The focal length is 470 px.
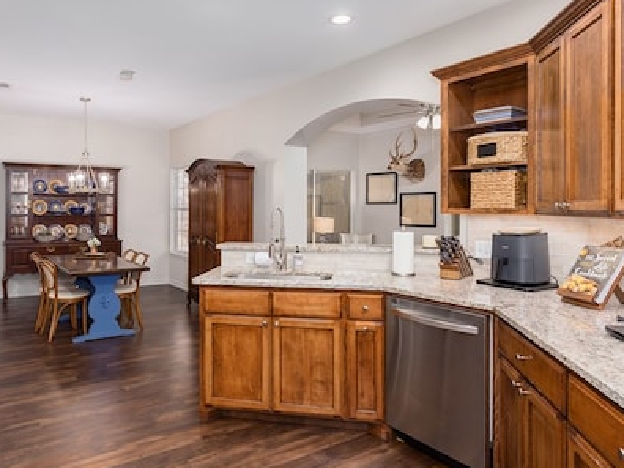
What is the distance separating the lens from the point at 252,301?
120 inches

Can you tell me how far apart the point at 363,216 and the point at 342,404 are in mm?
5295

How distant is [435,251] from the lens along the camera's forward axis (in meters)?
3.57

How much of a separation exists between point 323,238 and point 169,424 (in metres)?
4.94

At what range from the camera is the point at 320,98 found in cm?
492

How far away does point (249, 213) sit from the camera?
6087mm

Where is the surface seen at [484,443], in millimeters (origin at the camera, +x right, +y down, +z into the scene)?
(832, 1025, 2496)

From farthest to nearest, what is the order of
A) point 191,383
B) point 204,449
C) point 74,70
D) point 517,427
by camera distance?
point 74,70
point 191,383
point 204,449
point 517,427

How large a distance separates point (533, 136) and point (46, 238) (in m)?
6.53

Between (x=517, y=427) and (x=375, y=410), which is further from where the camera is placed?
(x=375, y=410)

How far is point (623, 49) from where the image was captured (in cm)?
206

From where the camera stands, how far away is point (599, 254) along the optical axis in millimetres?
2468

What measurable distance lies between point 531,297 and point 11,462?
2.94 metres

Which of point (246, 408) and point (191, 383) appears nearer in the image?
point (246, 408)

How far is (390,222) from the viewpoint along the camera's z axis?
764cm

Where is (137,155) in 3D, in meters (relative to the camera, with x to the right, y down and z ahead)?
(-3.03, -1.37, 7.83)

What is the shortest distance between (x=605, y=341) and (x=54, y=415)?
3132 millimetres

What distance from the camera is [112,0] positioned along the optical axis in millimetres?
2978

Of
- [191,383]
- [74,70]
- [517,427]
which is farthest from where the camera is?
[74,70]

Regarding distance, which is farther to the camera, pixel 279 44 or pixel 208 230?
pixel 208 230

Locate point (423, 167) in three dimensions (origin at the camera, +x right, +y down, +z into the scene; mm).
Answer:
(1567, -971, 7008)

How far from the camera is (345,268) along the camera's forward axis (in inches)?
142

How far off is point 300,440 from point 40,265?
3.67 meters
